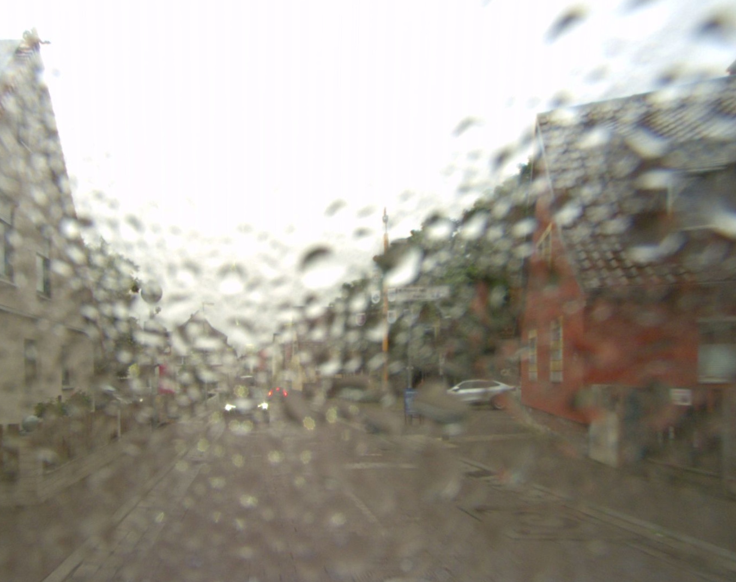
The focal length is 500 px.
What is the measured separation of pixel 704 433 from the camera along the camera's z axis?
744cm

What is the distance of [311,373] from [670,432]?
43.6m

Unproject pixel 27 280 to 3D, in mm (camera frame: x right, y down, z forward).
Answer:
(-6690, -342, 8764)

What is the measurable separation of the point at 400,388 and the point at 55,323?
4285 centimetres

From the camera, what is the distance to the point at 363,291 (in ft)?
124

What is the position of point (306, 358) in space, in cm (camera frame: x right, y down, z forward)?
(-680, 704, 5271)

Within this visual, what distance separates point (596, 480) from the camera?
8.88 meters

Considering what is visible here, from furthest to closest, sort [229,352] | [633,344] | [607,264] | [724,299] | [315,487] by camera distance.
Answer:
[229,352], [607,264], [633,344], [724,299], [315,487]

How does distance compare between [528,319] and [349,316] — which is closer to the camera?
[528,319]

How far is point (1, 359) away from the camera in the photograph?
24.0 feet

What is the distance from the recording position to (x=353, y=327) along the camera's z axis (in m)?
36.3

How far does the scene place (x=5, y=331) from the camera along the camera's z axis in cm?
753

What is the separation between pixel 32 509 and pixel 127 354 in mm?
19119

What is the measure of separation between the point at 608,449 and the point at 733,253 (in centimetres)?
371

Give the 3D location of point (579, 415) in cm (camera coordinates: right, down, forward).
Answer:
(378, 240, 1017)

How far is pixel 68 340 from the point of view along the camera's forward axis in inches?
417

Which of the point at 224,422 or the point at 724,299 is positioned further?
the point at 224,422

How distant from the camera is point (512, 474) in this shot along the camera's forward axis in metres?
9.25

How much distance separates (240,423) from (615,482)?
46.5 ft

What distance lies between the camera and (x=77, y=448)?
21.0 ft

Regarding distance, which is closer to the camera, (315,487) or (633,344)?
(315,487)

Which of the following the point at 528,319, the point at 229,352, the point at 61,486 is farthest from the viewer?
the point at 229,352

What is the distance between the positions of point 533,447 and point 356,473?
17.5 ft
